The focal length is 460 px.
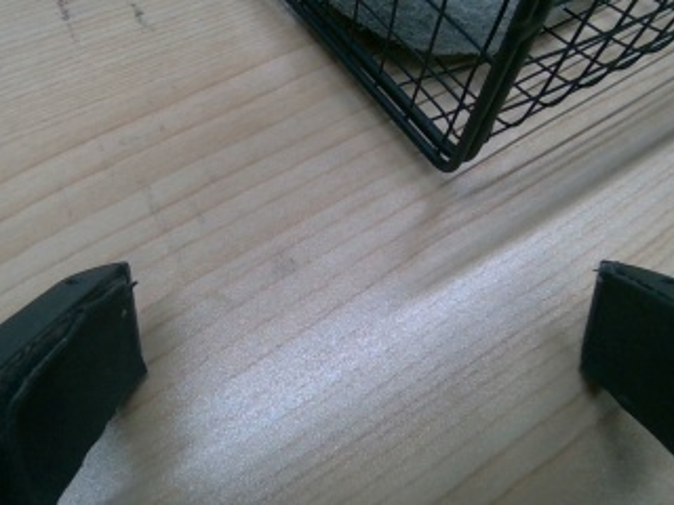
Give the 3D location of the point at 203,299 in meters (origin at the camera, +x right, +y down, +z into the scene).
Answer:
(-0.031, 0.011, 0.103)

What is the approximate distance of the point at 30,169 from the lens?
4.59 inches

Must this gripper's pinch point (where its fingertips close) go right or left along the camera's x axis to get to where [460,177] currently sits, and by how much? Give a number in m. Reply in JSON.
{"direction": "right", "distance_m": 0.028}

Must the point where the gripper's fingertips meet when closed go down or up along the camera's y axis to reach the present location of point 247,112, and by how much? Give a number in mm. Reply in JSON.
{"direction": "up", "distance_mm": 46}

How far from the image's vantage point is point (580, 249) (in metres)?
0.12

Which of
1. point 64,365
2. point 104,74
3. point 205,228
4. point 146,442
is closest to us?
point 64,365

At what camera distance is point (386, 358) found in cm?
10.0

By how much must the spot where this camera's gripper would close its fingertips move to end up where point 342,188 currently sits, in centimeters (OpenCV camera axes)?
(-0.3, -2.3, 0.6)

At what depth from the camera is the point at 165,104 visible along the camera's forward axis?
0.422 ft

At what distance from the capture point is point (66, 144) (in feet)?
0.40

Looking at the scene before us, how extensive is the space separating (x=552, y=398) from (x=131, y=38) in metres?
0.15

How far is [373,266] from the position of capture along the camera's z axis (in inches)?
4.32

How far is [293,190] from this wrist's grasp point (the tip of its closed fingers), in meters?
0.03

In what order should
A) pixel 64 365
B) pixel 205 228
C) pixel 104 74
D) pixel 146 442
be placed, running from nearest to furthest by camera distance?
1. pixel 64 365
2. pixel 146 442
3. pixel 205 228
4. pixel 104 74

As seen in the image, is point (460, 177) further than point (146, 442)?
Yes

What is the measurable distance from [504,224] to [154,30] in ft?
0.40

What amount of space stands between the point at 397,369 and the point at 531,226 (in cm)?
5.1

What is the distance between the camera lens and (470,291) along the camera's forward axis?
108 mm

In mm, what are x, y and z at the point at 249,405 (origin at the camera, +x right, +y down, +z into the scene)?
(-18, 32, 94)

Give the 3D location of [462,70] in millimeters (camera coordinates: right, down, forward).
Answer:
(37, -54, 138)

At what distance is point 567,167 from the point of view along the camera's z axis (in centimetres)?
12.5

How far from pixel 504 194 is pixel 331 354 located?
0.06m

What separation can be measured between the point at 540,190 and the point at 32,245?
5.08 inches

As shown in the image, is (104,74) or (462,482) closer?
(462,482)

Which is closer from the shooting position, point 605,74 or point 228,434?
point 228,434

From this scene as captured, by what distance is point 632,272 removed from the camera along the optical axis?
3.14 inches

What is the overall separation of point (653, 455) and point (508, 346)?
0.03 metres
